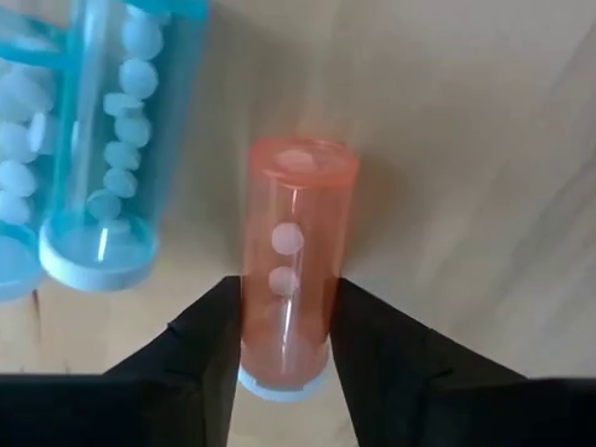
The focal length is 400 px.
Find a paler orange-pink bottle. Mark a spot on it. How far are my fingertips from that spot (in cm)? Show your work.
Where the fingertips would meet: at (292, 297), depth ≈ 11.0 cm
Paler orange-pink bottle: at (303, 168), depth ≈ 8.5 cm
Forward = object depth − fingertip depth = 8.5 − 11.0 = -2.5 cm
Right of the fingertips ≈ 0.0 cm
Down from the fingertips ≈ -3.1 cm
Total distance = √(forward² + right² + down²) = √((-2.5)² + 0.0² + (-3.1)²) = 4.0 cm
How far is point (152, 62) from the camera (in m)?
0.08
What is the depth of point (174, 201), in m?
0.10
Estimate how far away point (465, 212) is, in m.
0.09
